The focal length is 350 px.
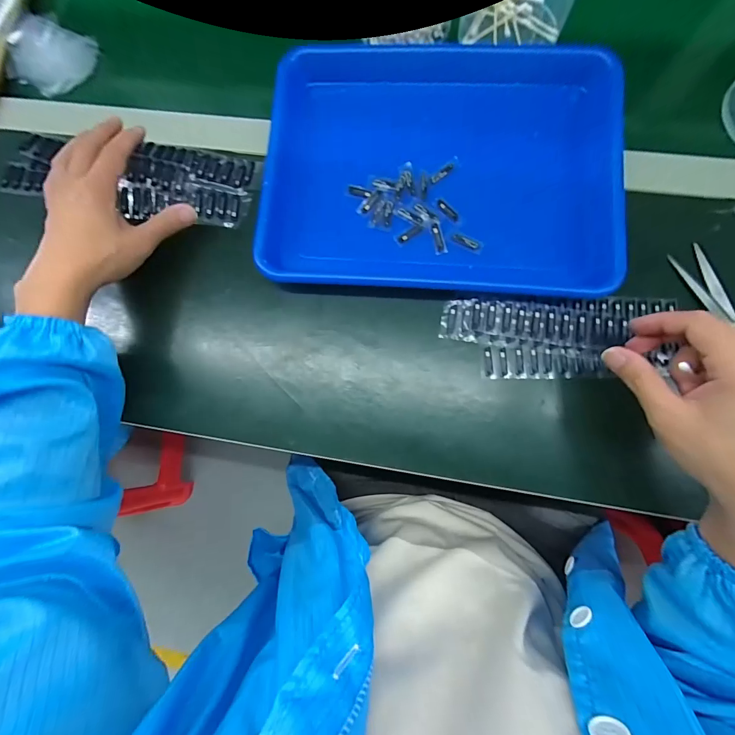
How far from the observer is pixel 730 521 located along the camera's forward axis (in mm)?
231

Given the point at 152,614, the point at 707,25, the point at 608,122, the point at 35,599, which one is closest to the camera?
the point at 35,599

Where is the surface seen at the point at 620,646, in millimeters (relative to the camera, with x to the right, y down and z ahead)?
(186, 205, 259)

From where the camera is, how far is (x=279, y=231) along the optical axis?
34.2cm

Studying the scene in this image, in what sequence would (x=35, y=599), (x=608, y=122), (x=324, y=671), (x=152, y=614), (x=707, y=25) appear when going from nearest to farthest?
(x=324, y=671) → (x=35, y=599) → (x=608, y=122) → (x=707, y=25) → (x=152, y=614)

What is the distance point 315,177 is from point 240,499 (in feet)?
4.123

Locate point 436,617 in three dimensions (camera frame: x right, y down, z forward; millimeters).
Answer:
(55, 201, 284)

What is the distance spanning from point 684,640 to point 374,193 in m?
0.452

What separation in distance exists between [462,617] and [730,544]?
0.193m

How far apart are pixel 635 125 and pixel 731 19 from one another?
18.5 centimetres

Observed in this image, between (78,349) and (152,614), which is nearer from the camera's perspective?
(78,349)

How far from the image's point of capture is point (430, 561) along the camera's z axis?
348 millimetres

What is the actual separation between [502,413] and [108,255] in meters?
0.374

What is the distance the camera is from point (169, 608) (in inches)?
45.04

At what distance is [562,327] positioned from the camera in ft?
1.063

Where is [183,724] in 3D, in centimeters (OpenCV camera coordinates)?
(-10.2, 19.8, 19.6)

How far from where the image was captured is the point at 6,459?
25.5 centimetres

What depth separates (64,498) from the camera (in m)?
0.266

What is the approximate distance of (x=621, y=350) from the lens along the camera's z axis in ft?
0.879

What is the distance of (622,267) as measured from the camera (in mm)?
306

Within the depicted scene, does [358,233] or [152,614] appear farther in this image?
[152,614]

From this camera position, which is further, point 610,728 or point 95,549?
point 95,549

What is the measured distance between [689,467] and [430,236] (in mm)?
271
